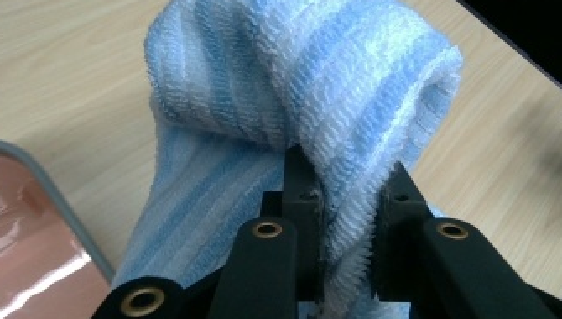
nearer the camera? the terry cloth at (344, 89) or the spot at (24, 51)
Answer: the terry cloth at (344, 89)
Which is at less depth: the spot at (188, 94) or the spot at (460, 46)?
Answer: the spot at (188, 94)
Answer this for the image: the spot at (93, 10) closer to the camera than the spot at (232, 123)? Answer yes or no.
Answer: no
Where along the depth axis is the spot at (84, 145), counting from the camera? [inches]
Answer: 12.0 inches
